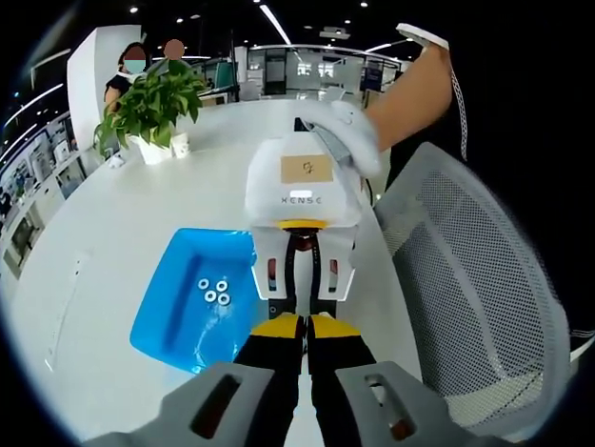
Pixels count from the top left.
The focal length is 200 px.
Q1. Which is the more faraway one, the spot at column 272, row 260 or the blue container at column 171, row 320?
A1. The blue container at column 171, row 320

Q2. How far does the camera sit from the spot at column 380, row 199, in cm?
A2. 34.9 centimeters

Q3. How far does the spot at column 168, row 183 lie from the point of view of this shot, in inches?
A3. 16.7 inches

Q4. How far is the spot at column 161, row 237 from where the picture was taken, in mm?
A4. 290 millimeters

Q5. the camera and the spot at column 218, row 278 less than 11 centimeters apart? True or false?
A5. False

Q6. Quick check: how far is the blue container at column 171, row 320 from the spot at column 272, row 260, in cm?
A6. 16.1 centimeters

